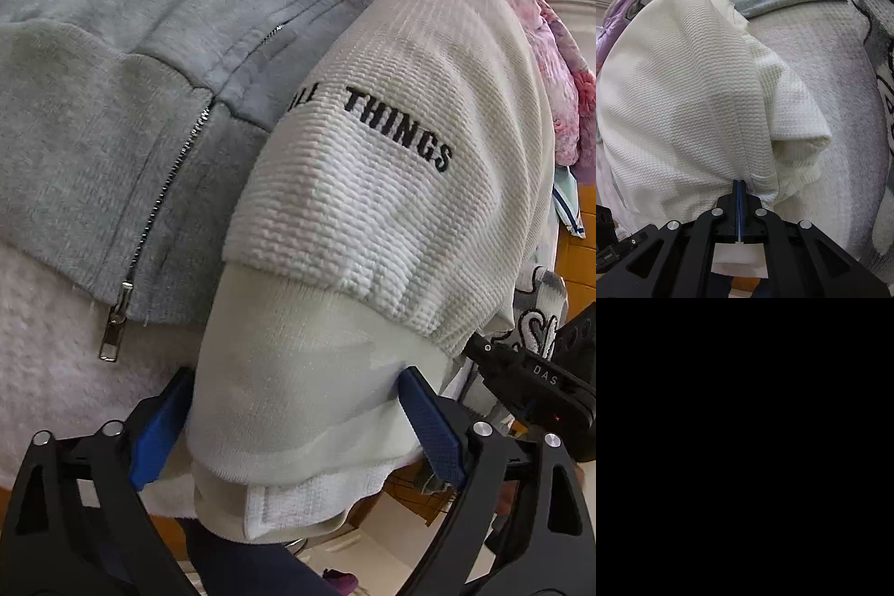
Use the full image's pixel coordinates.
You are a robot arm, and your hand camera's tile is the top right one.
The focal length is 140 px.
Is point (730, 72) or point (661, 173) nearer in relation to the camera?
point (730, 72)

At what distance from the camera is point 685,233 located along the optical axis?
0.065 meters

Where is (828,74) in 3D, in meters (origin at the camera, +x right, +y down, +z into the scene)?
(0.070, -0.061, 0.090)

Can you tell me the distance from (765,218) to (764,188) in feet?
0.120

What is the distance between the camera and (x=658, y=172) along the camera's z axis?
0.339ft

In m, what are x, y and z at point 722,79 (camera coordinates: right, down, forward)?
(-0.013, -0.042, 0.077)

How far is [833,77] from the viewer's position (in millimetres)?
89

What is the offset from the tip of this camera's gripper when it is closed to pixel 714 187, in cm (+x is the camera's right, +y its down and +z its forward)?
(-2.0, -0.4, -1.4)

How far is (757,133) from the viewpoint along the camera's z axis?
9.1cm

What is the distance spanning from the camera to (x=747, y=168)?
0.340 feet

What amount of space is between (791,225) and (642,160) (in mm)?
129

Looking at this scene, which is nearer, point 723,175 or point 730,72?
point 730,72

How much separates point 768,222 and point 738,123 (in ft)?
0.203

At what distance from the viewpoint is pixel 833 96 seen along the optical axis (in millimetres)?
94

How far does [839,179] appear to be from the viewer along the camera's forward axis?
4.13 inches

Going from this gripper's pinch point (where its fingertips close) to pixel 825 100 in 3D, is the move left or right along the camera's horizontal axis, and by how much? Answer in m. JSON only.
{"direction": "right", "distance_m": 0.072}

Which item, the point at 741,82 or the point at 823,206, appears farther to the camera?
the point at 823,206

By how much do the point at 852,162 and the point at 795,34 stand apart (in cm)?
12.5

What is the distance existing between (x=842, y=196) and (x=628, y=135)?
21.6 cm

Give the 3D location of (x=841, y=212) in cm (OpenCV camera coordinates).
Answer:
(9.8, 6.2, 10.7)

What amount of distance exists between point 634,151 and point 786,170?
137 mm

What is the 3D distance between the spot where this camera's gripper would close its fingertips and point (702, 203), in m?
0.037

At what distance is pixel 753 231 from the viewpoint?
0.067 metres

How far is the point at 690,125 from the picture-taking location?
0.094 metres
